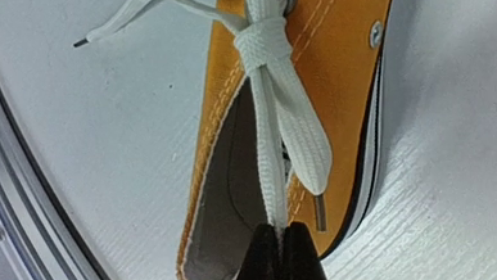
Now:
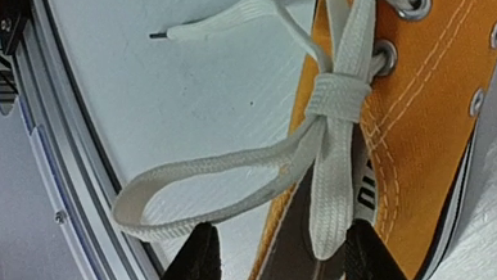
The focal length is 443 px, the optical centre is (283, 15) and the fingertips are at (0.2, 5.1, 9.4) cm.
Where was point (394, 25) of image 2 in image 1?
out of view
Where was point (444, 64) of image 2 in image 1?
out of view
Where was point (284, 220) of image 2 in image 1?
[208, 172]
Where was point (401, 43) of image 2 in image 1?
out of view
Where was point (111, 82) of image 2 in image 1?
[37, 89]
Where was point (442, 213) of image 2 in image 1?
[360, 143]
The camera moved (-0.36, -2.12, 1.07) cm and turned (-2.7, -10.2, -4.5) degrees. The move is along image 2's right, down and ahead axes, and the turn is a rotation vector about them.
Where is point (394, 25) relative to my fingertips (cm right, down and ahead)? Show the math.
Same point in image 1: out of view, so can't triangulate
Estimated depth ≈ 11.2 cm
Right of the camera = (x − centre x) × depth / focal length = (394 − 283) × 11.2 / 443 = 2.8 cm
Down from the camera = (y − centre y) × depth / focal length = (25 − 15) × 11.2 / 443 = 0.3 cm
From the fingertips = (right, down, depth) − fingertips = (2.8, 0.3, 11.2) − (0.2, 5.1, 9.4) = (2.6, -4.8, 1.8) cm
Would the fingertips close on that exact spot? no
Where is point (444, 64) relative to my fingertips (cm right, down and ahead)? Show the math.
Same point in image 1: out of view, so can't triangulate
Estimated depth ≈ 10.8 cm
Right of the camera ≈ 4.1 cm
Down from the camera ≈ 1.3 cm
From the fingertips = (right, down, depth) − fingertips = (4.1, 1.3, 10.8) − (0.2, 5.1, 9.4) = (3.9, -3.8, 1.4) cm
Would the fingertips close on that exact spot? no
